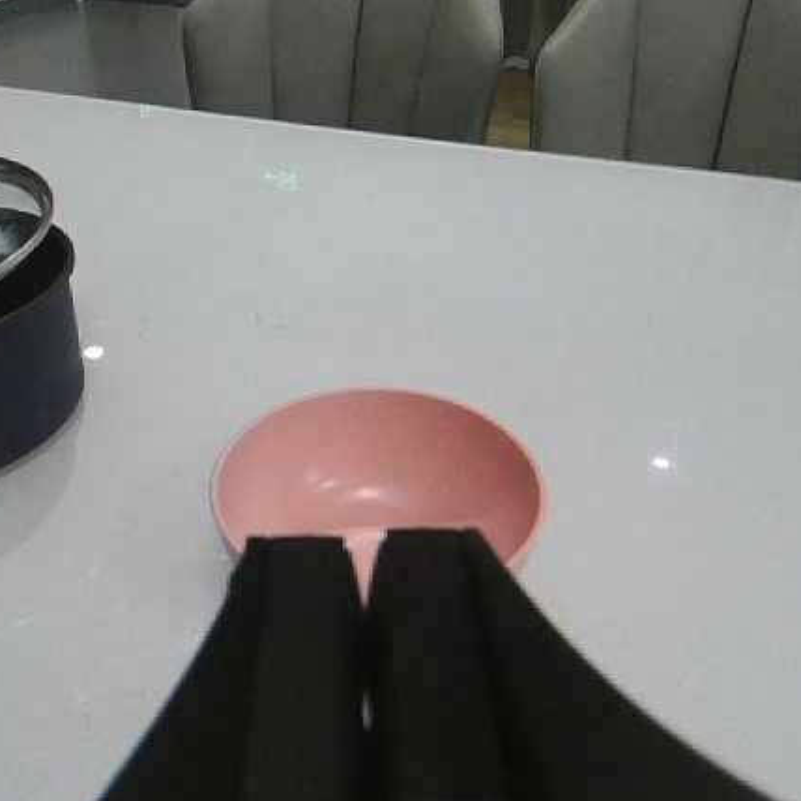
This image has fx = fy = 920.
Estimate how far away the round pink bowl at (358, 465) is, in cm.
38.7
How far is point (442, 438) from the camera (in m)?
0.418
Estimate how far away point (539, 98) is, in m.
1.179
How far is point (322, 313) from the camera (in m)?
0.608
